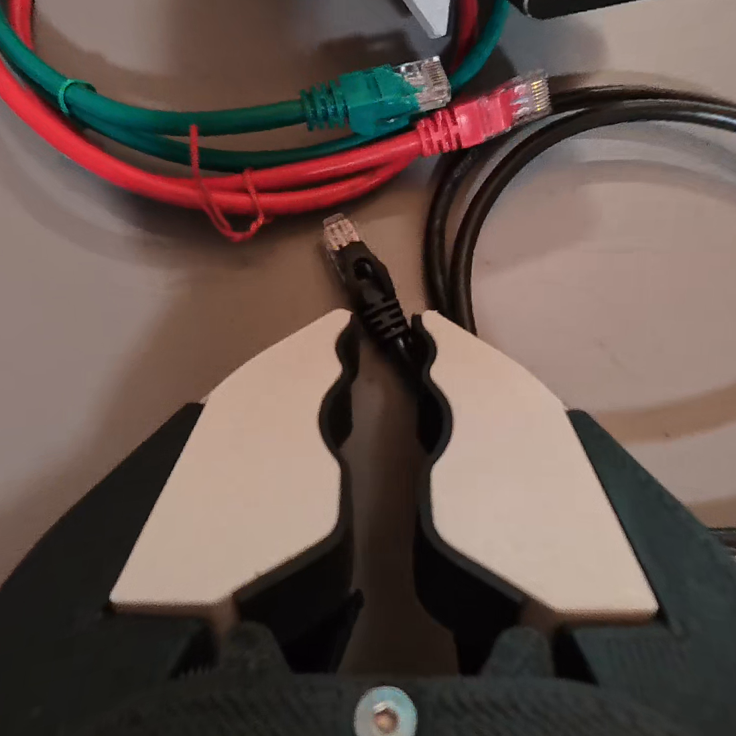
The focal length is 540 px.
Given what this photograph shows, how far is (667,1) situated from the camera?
174 millimetres

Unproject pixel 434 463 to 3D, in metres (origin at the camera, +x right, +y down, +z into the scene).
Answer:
(0.011, 0.015, 0.085)

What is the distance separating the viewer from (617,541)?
73mm

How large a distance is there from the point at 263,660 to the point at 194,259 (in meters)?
0.122

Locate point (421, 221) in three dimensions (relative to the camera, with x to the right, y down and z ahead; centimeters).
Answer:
(1.7, -4.4, 15.9)

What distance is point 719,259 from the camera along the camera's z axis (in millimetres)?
156

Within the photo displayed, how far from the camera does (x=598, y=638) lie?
62 millimetres

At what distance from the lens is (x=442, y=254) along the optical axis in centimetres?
15.1

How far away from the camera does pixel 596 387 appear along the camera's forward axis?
5.87 inches

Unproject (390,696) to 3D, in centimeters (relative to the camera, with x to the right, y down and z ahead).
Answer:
(0.2, 3.2, 5.4)

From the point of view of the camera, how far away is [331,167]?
0.474 ft

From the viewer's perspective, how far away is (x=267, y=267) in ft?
0.513

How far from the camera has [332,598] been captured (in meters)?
0.076
